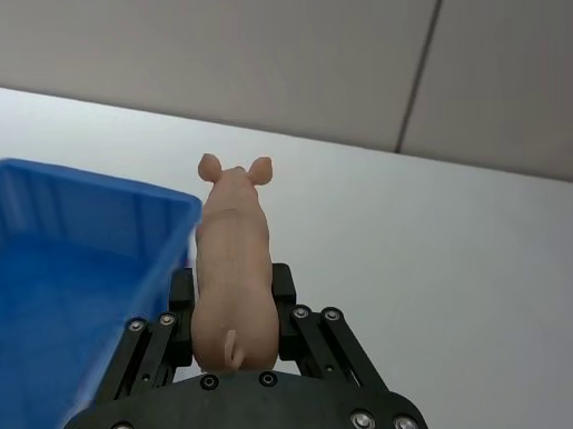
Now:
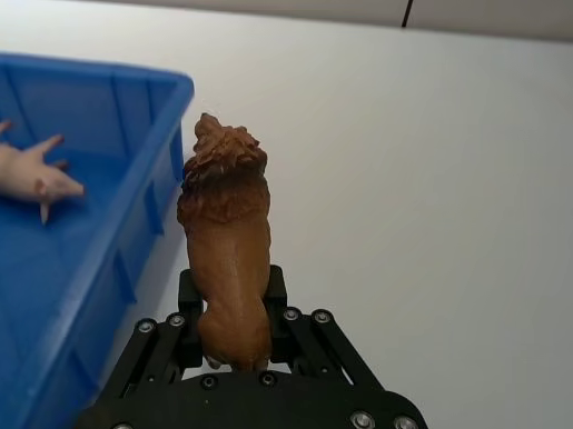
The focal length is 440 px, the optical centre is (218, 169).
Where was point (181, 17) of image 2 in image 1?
[201, 129]
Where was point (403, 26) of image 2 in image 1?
[397, 150]
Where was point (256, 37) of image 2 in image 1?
[265, 153]
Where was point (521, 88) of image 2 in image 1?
[497, 217]
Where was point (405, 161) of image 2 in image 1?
[387, 280]
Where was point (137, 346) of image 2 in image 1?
on the gripper
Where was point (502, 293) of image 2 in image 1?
[464, 415]
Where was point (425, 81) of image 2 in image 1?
[411, 205]
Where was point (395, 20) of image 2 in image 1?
[389, 145]
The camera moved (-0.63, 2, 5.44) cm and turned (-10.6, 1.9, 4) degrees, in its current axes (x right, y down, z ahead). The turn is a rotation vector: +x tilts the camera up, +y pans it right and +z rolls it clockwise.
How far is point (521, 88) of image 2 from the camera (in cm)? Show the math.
In image 1: (497, 217)
Lens distortion: small
Without the rotation = (497, 217) rotated by (10.6, -1.9, -4) degrees = (477, 117)
Disparity in x = 477 - 521 = -44 px
Pixels from centre = 477 - 218 = 259 px
Depth = (focal length * move right - pixels from centre * move ahead) / disparity = (440 * (-0.63) - 259 * 5.44) / (-44) = (-277.2 - 1408.96) / (-44) = -1686.16 / (-44) = 38.3 cm
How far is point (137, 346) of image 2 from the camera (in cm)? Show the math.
In image 1: it moves with the camera, so can't triangulate
Depth: about 13.4 cm
